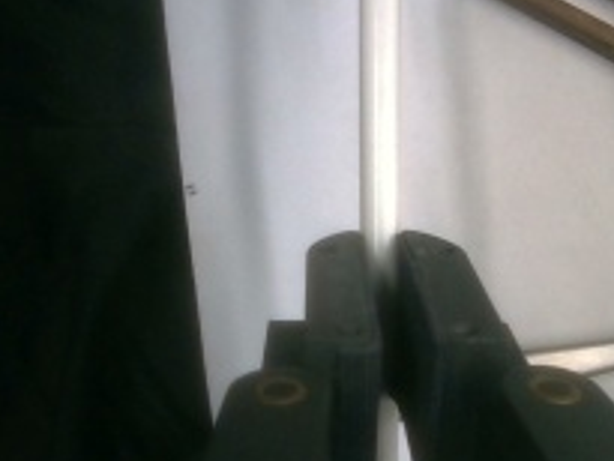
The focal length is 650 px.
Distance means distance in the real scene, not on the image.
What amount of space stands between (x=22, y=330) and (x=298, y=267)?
9.7cm

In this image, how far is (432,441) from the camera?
77 mm

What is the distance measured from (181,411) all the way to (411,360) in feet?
0.39

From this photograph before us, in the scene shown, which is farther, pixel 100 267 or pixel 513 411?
pixel 100 267

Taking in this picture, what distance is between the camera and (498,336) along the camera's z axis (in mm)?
75

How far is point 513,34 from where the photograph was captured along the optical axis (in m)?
0.18

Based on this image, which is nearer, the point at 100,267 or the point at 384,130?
the point at 384,130

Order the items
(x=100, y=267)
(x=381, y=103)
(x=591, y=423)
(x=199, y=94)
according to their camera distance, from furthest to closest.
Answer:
(x=100, y=267)
(x=199, y=94)
(x=381, y=103)
(x=591, y=423)

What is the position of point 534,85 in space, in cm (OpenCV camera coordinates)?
(6.2, -4.0, 17.6)

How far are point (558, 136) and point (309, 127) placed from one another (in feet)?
0.22

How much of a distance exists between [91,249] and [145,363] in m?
0.04

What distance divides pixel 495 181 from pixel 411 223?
0.084 feet

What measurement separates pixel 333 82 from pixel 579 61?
0.07 meters

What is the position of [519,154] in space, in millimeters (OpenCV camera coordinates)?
(57, -21, 175)

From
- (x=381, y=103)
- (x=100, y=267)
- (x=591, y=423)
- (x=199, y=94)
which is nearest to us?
(x=591, y=423)

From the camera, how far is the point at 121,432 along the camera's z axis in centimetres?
19.7

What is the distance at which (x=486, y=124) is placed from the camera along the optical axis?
0.573 feet

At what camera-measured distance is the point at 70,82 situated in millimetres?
220

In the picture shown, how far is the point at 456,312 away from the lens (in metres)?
0.08

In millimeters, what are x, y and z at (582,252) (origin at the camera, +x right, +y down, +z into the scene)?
(75, 6, 174)

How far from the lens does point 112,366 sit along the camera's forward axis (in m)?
0.20

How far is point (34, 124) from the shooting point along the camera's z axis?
0.718 ft
